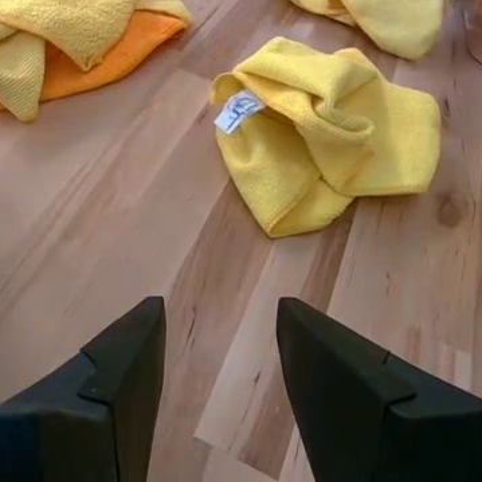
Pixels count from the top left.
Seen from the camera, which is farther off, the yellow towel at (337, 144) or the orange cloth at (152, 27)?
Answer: The orange cloth.
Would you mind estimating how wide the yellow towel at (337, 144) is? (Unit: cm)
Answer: Approximately 11.4cm.
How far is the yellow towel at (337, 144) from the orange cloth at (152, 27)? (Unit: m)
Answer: Approximately 0.181m.
